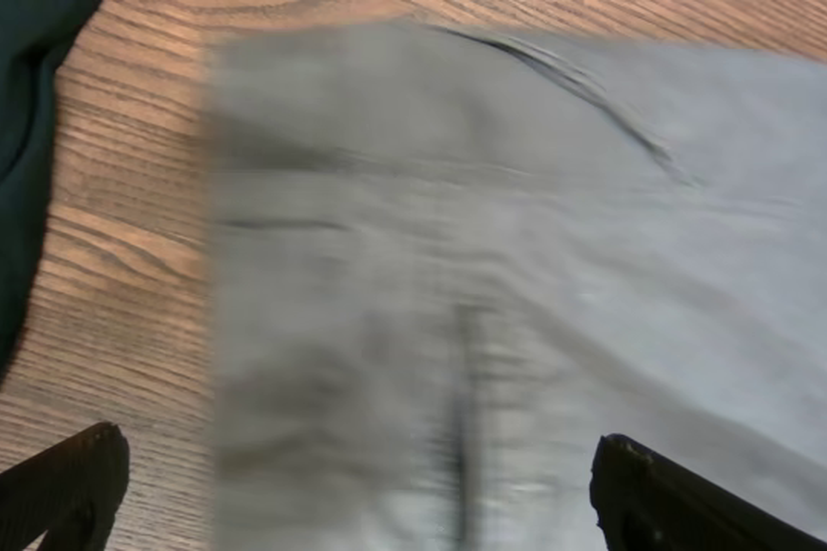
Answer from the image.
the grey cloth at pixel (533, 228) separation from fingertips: 156 mm.
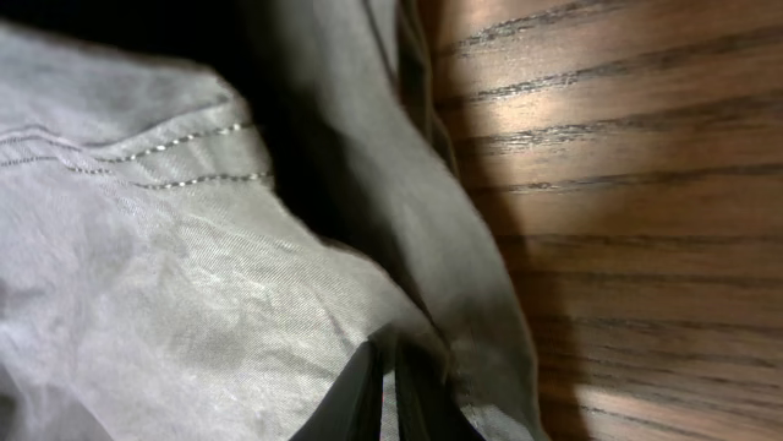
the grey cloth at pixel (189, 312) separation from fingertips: 81 mm.
